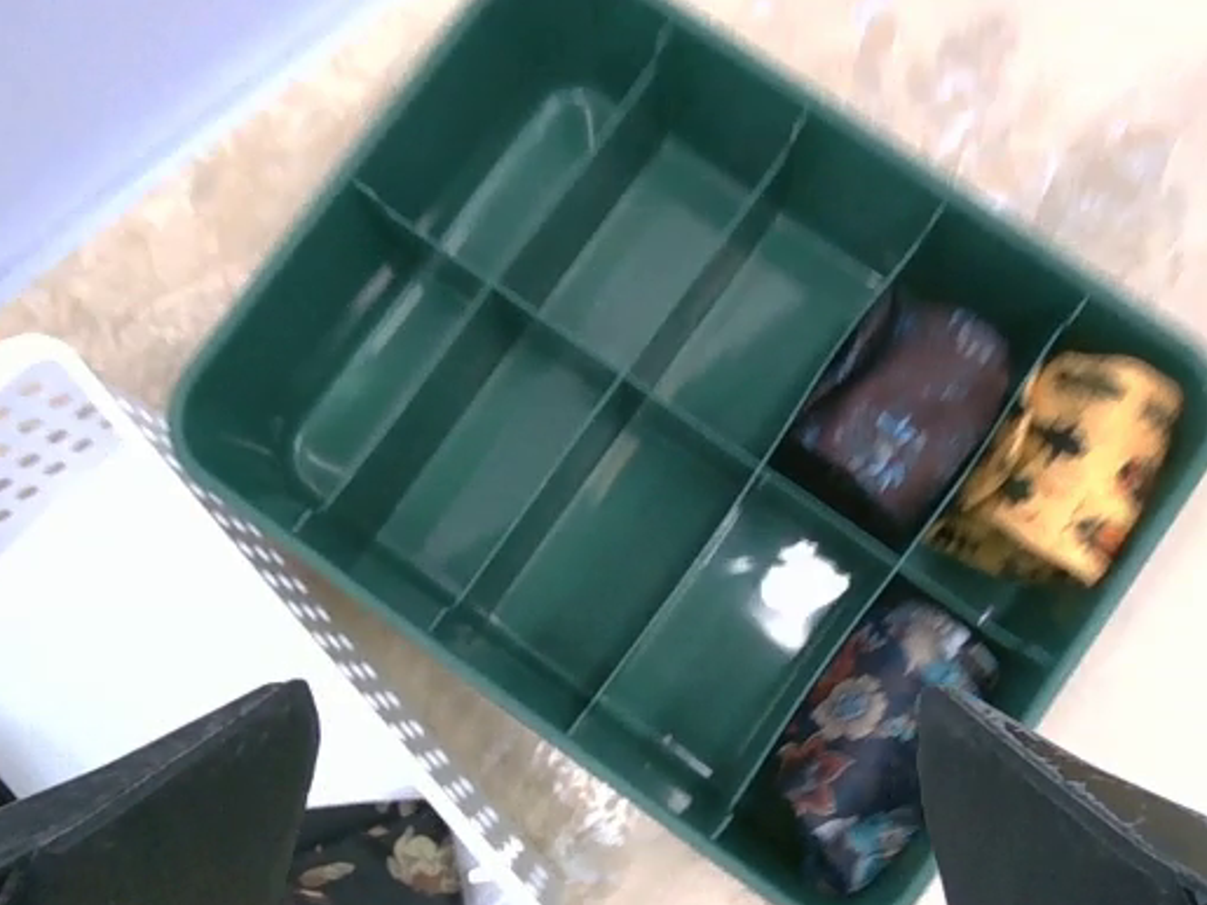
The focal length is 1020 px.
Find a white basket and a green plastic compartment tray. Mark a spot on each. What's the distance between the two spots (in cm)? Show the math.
White basket: pixel (80, 608), depth ≈ 42.7 cm
Green plastic compartment tray: pixel (528, 338), depth ≈ 42.8 cm
Offset in the image plane ≈ 22.2 cm
Depth offset = 42.8 − 42.7 = 0.1 cm
Total distance = √(offset in the image plane² + depth offset²) = √(22.2² + 0.1²) = 22.2 cm
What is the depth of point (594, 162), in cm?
40.4
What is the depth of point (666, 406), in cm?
38.3
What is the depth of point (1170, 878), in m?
0.078
